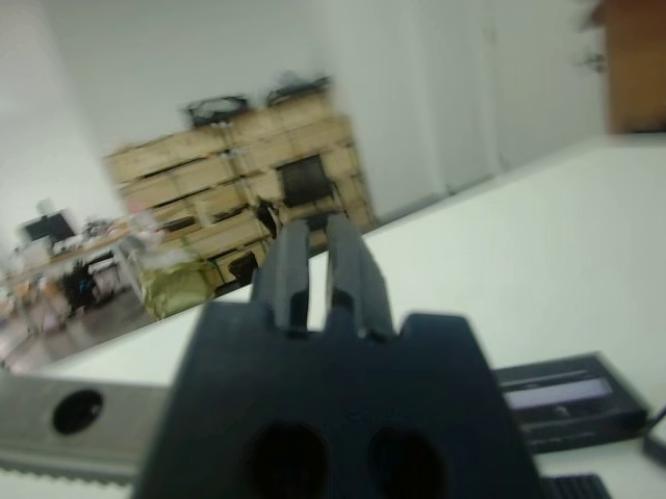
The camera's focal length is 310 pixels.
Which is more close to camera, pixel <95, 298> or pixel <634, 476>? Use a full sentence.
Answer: Of pixel <95, 298> and pixel <634, 476>, the shallower in depth is pixel <634, 476>.
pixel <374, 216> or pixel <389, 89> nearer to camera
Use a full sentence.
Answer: Comparing how far pixel <374, 216> and pixel <389, 89> are from the camera, the nearer is pixel <389, 89>.
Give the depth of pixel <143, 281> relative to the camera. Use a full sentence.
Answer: The distance between the lens and pixel <143, 281> is 214 cm.
